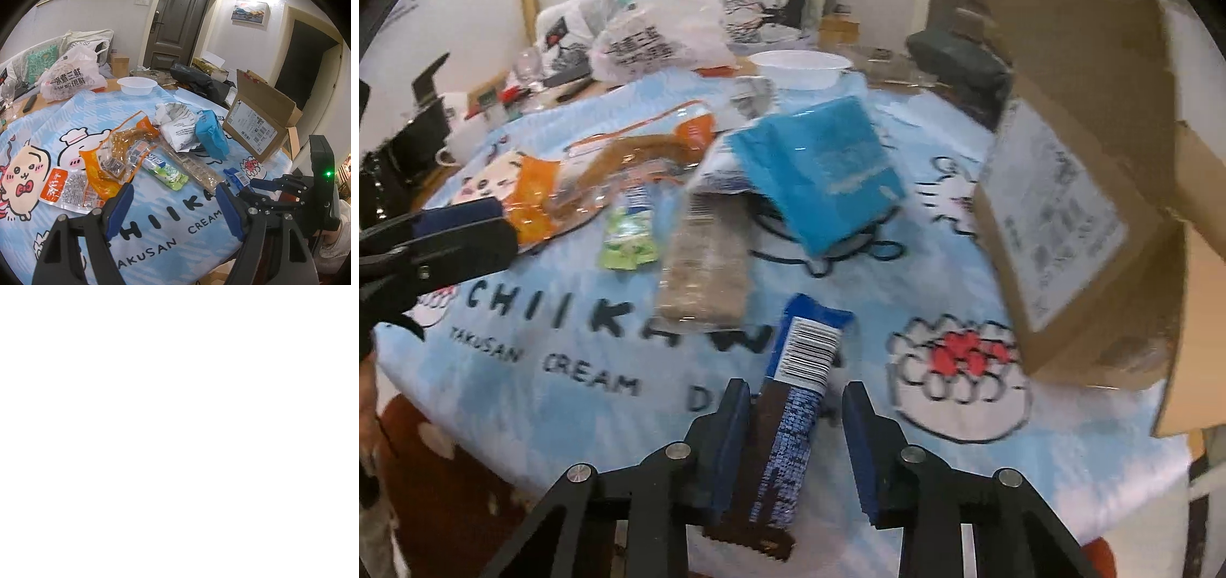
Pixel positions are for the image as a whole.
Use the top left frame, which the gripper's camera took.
How long is the green candy pack at pixel [164, 169] from one end to the other? Roughly is fine. 7 centimetres.
Check which of the printed plastic bag at pixel [70, 81] and the blue cartoon tablecloth at pixel [154, 219] is farther from the camera. The printed plastic bag.
Where along the depth axis is the orange packet at pixel [65, 191], counting from the camera? Roughly is fine. 13 centimetres.
